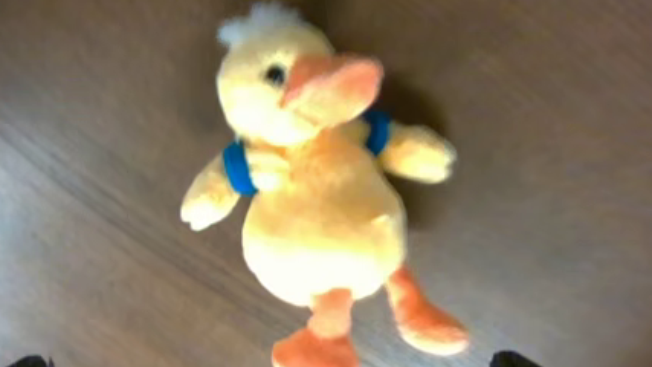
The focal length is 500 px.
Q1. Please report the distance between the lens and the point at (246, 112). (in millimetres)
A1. 183

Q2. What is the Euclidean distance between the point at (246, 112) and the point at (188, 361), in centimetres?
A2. 16.3

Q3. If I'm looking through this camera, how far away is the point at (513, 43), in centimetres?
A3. 21.4

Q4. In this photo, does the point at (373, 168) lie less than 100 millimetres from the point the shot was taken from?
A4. no

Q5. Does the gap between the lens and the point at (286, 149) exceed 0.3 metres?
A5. no

